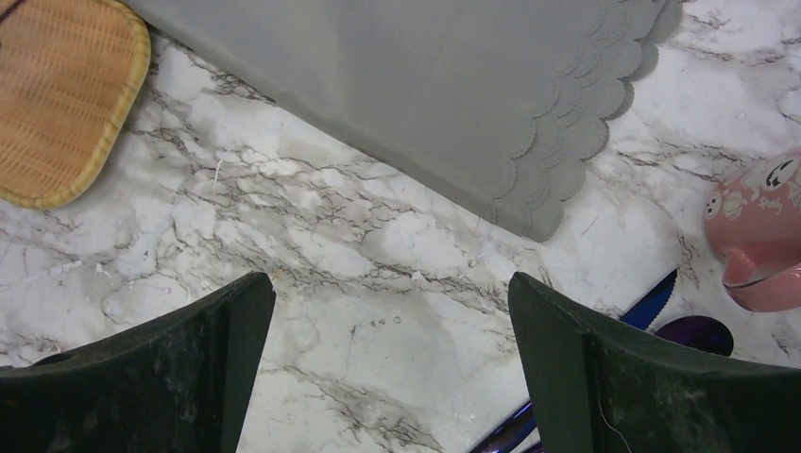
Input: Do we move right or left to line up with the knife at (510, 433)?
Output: right
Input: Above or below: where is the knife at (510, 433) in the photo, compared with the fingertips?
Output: below
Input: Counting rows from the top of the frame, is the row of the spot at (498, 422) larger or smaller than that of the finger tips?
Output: larger
